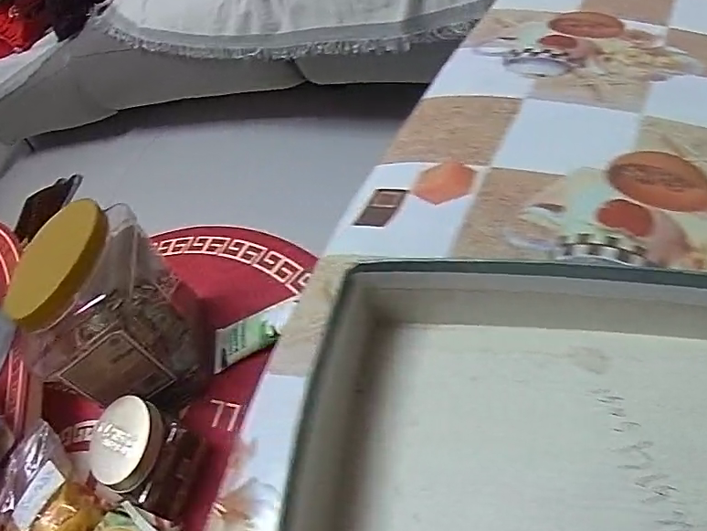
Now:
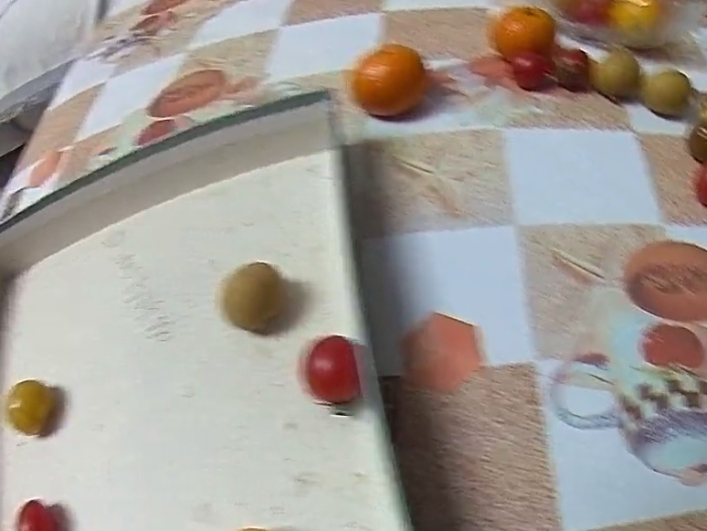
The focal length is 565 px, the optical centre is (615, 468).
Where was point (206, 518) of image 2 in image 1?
out of view
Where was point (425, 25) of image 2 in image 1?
out of view
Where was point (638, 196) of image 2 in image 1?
out of view
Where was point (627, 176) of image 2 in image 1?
out of view
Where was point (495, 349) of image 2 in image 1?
out of view
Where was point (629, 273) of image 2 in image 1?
out of view
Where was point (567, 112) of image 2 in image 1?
out of view
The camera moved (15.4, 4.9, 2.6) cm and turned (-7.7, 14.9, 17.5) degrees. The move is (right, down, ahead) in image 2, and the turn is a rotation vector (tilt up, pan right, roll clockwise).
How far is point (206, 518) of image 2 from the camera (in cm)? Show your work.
In image 1: out of view, so can't triangulate
Depth by eye ≈ 15.5 cm
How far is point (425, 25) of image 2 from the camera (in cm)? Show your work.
In image 1: out of view, so can't triangulate
Depth by eye ≈ 23.9 cm
